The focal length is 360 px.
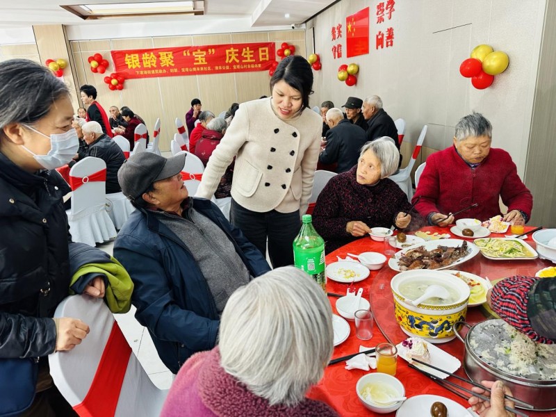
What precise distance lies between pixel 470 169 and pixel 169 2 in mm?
6742

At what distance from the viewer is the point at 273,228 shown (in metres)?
2.08

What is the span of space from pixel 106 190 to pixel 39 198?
3388mm

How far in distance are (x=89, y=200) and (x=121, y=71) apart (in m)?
6.93

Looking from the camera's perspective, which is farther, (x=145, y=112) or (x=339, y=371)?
(x=145, y=112)

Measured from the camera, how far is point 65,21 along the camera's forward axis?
8281 millimetres

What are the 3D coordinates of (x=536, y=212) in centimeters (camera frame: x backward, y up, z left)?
(-319, -3, -228)

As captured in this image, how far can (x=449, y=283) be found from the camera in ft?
3.71

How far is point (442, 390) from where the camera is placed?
891 mm

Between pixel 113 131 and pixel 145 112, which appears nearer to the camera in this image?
pixel 113 131

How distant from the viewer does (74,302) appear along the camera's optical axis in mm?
993

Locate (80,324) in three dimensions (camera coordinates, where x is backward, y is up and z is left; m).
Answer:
(-0.93, -0.30, 0.51)

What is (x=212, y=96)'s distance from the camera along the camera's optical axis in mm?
9695

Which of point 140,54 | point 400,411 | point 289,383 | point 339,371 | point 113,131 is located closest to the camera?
point 289,383

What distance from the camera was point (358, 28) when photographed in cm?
613

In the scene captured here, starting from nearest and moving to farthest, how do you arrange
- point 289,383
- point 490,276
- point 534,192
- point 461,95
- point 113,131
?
point 289,383, point 490,276, point 534,192, point 461,95, point 113,131

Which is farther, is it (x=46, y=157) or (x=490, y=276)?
(x=490, y=276)

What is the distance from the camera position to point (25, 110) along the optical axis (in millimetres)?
936

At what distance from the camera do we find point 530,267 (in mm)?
1409

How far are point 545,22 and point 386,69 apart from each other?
2815 millimetres

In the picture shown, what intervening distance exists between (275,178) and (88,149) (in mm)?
2794

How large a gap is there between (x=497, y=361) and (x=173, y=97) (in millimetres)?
9889

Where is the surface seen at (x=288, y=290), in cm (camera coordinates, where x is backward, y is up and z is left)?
(-65, -15, -2)
